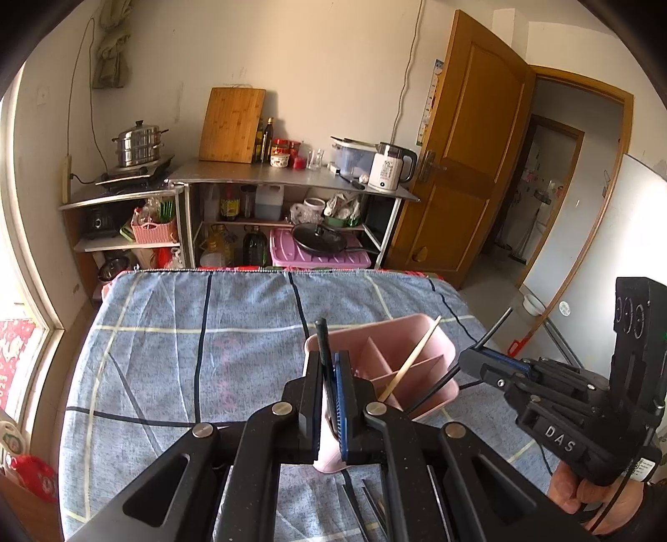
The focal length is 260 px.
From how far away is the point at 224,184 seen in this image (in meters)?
1.215

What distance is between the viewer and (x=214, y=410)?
0.879 feet

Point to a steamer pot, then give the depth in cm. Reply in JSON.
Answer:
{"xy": [138, 144], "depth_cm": 78.2}

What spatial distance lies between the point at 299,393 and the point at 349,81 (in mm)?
1620

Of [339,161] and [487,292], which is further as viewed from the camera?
[487,292]

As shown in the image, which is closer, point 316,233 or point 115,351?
point 115,351

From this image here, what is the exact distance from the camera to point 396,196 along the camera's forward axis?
115.3 centimetres

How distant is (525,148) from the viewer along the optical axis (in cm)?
202.3

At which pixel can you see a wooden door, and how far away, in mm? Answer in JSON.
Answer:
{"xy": [467, 159], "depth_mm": 1210}

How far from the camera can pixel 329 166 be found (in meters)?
1.368

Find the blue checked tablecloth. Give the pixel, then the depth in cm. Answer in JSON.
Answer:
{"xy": [200, 334], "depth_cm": 35.4}

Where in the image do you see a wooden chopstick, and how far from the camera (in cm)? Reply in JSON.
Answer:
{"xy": [413, 359], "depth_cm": 22.5}

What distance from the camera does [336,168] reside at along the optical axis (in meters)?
1.300

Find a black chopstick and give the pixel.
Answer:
(322, 338)

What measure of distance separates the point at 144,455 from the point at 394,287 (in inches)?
21.25

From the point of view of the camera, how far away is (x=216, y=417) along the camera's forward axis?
26.2cm

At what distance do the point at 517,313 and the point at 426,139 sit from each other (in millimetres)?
1834

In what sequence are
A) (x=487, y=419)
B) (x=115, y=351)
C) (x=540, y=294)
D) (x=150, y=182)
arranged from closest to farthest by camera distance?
(x=115, y=351), (x=487, y=419), (x=150, y=182), (x=540, y=294)

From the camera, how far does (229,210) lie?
1319 mm

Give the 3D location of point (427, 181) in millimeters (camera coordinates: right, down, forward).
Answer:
(539, -617, 1266)

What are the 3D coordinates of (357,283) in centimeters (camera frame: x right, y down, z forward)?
(5.7, -1.8, 53.1)

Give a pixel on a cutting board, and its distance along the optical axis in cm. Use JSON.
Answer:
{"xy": [231, 125], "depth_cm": 108.7}

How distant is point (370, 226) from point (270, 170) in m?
0.725
